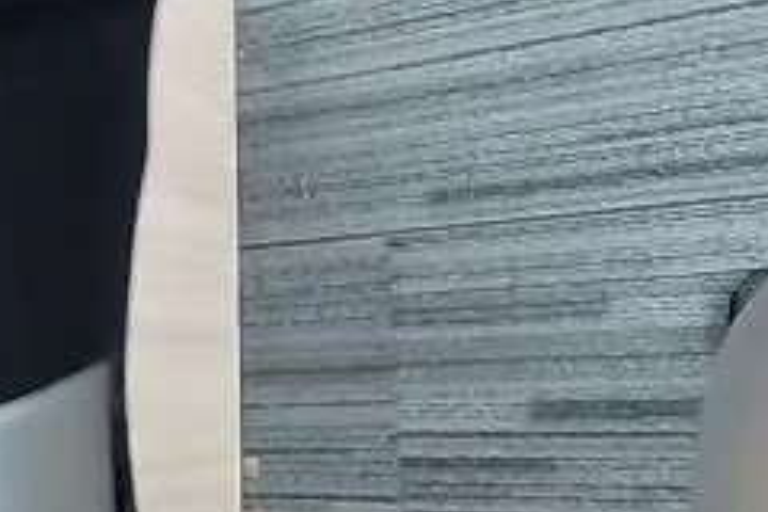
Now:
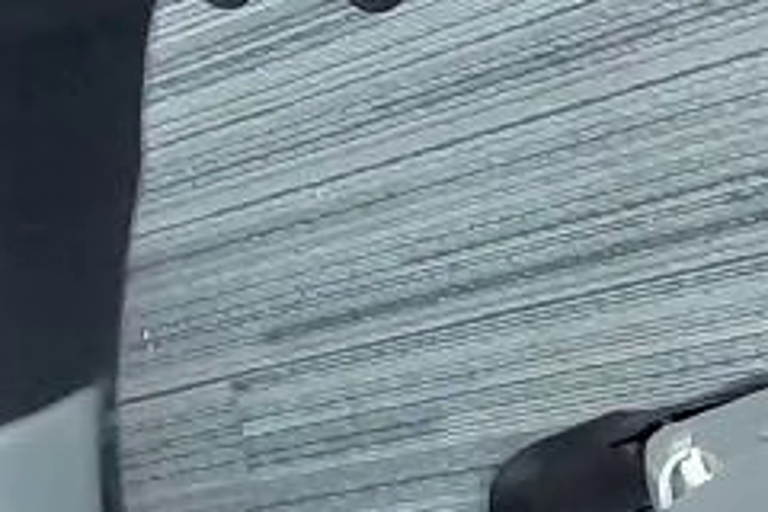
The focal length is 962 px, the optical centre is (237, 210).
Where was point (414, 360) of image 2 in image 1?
[586, 239]
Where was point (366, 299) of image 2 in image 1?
[543, 172]
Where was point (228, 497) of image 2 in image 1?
[367, 351]
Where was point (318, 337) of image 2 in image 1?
[485, 205]
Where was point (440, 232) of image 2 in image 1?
[636, 111]
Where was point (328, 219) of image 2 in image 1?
[514, 85]
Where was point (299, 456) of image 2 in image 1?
[447, 320]
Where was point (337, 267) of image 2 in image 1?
[515, 135]
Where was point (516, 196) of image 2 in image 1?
[727, 83]
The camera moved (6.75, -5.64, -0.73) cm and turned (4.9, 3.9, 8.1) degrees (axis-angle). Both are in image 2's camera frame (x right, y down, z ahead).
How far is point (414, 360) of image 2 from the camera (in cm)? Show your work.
Same point in image 1: (586, 239)
Lens distortion: small
With the camera's turn undone = (586, 239) rotated by (-4.9, -3.9, -8.1) degrees = (521, 276)
Parallax in x = 521 - 414 = 107 px
Pixels from centre = 521 - 237 = 284 px
Depth = (focal length · move right - pixels from centre · move ahead) / parallax = (962 · 6.75 - 284 · (-0.73)) / 107 = (6493.5 - (-207.32)) / 107 = 6700.82 / 107 = 62.6 cm
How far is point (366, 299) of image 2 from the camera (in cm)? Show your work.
Same point in image 1: (543, 172)
Lens distortion: small
With the camera's turn undone = (543, 172) rotated by (-4.9, -3.9, -8.1) degrees = (470, 217)
Parallax in x = 470 - 366 = 104 px
Pixels from centre = 470 - 237 = 233 px
Depth = (focal length · move right - pixels from centre · move ahead) / parallax = (962 · 6.75 - 233 · (-0.73)) / 104 = (6493.5 - (-170.09)) / 104 = 6663.59 / 104 = 64.1 cm
